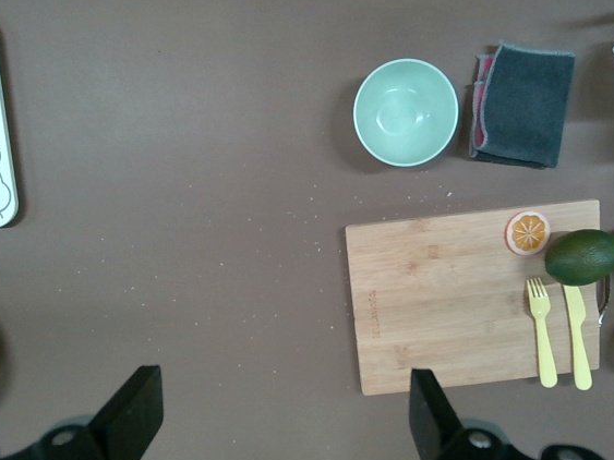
distance camera pixel column 401, row 92
Give it in millimetres. Number only.

505

Report the point-to-point distance between pixel column 401, row 92 and pixel column 108, row 49. Give it in millimetres. Number only.

367

Pixel column 250, row 148 is how far from the camera (millimetres)? Number only.

542

Pixel column 27, row 220 is how far from the camera (millimetres)? Number only.

566

